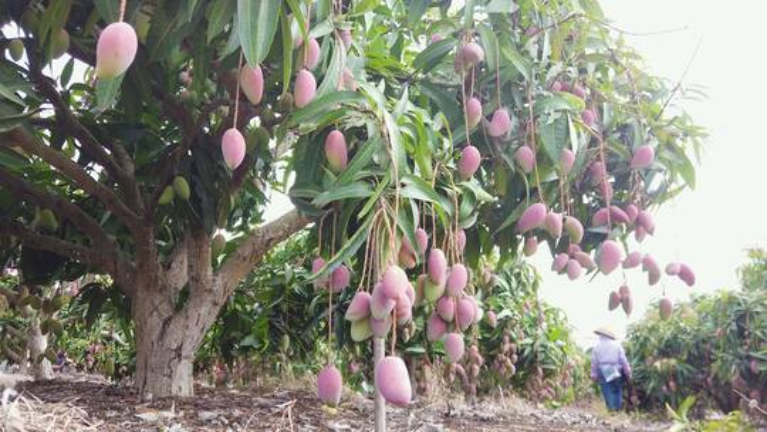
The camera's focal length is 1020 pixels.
Guess how far the tree branch near (87, 135) is from the lens. Use meters. Roughly is fine. Just the number. Answer: 4.7
From where the camera sits, does pixel (334, 83) lie nearer than pixel (182, 371)? True or false? Answer: true
closer to camera: pixel (581, 50) or pixel (254, 12)? Answer: pixel (254, 12)
Say how far the tree branch near (87, 135) is from pixel (182, 371). Use meters. Roughly is fine. Just the number. Answer: 1.3
Distance, pixel (254, 12) to pixel (334, 83) (meters)? Roughly is fine. Just the number. Answer: 0.6
